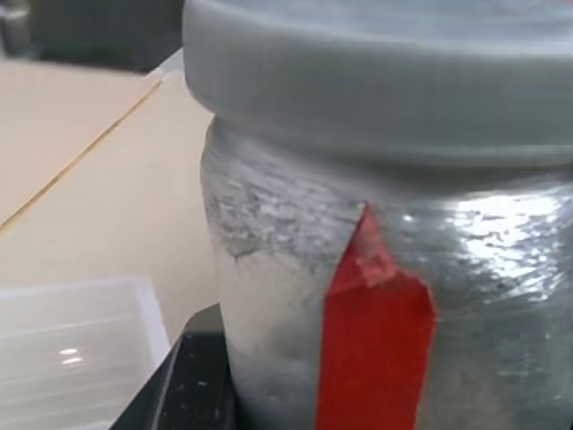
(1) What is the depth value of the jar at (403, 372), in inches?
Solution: 2.2 inches
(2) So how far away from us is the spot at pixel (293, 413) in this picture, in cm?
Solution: 6.3 centimetres
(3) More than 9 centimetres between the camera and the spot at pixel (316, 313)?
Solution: No
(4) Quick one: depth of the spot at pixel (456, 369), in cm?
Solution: 5.6 centimetres
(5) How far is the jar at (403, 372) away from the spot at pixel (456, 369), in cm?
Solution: 0.5 centimetres
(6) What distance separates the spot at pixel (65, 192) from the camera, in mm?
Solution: 460 millimetres
